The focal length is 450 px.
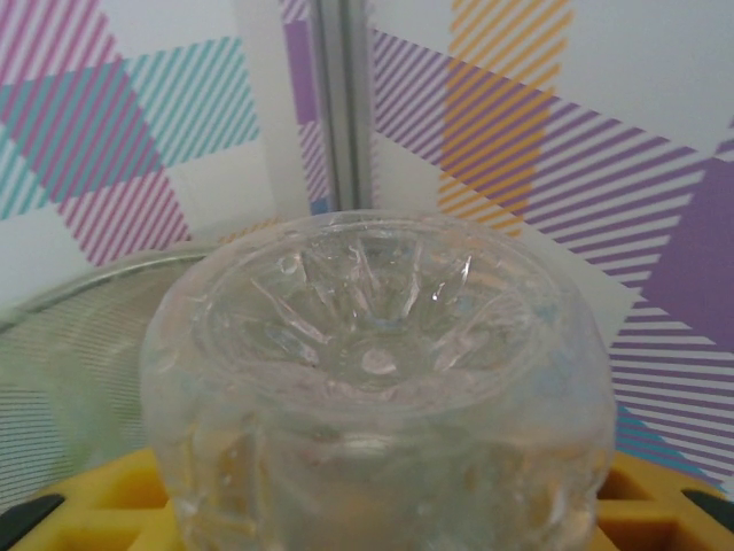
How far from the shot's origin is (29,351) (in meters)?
0.221

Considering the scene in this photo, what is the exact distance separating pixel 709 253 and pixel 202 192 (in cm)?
37.5

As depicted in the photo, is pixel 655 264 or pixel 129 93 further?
pixel 129 93

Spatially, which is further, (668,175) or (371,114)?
(371,114)

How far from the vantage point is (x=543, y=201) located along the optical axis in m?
0.292

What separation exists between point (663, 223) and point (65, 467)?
357 millimetres

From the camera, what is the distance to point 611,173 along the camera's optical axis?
24.3cm

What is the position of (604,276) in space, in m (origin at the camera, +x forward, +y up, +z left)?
(0.275, 0.001, -0.149)

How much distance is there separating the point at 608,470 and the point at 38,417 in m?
0.267

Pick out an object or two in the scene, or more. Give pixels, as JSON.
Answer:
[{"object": "clear bottle", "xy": [373, 367]}]

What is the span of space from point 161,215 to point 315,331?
13.56 inches

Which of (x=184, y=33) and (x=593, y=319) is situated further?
(x=184, y=33)

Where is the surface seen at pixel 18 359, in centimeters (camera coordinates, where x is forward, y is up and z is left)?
(21.8, -4.0, 16.7)

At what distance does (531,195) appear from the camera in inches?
11.73

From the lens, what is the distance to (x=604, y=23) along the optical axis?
21.5cm

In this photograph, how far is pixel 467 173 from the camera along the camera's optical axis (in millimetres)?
344

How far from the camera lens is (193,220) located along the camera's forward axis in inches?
16.64

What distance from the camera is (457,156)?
0.344 metres
